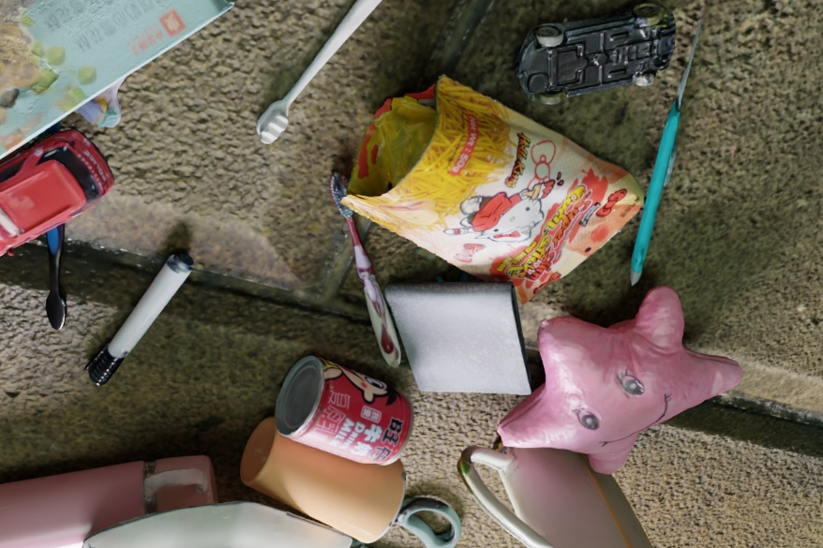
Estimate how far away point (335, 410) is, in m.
0.646
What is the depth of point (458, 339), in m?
0.657
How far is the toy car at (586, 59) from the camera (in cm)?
54.6
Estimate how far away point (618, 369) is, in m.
0.671
